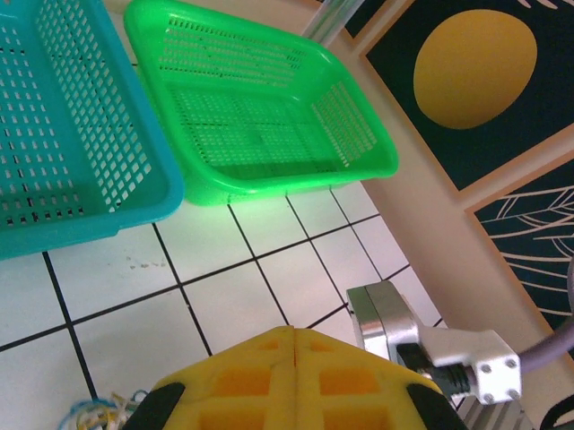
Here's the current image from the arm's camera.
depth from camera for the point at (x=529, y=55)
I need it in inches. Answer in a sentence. In camera coordinates, the point at (x=529, y=55) has a depth of 19.8 inches.
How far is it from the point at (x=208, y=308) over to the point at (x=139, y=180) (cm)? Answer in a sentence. The point at (x=208, y=308) and the point at (x=139, y=180) are 14.4 centimetres apart.
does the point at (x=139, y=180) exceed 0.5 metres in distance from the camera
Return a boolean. False
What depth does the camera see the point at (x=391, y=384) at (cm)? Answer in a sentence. The camera sees the point at (x=391, y=384) at a depth of 6.4 centimetres.
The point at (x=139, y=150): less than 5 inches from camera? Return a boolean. False
